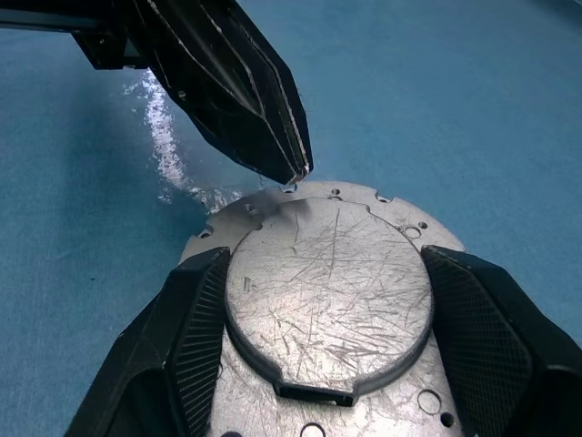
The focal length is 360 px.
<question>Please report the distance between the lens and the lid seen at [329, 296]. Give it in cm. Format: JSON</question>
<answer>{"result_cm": 9.1}</answer>
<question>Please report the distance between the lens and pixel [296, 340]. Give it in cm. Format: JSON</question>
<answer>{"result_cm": 8.4}</answer>
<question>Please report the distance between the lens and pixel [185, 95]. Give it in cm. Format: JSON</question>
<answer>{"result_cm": 9.6}</answer>
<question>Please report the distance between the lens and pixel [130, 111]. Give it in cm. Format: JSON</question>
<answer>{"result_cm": 21.0}</answer>
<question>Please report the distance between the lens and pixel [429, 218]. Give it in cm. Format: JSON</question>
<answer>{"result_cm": 12.0}</answer>
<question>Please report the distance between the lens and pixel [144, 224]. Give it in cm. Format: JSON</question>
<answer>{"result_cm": 15.7}</answer>
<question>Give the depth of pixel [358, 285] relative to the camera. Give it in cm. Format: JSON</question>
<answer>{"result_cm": 9.4}</answer>
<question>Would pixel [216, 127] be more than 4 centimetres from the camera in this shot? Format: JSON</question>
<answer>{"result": true}</answer>
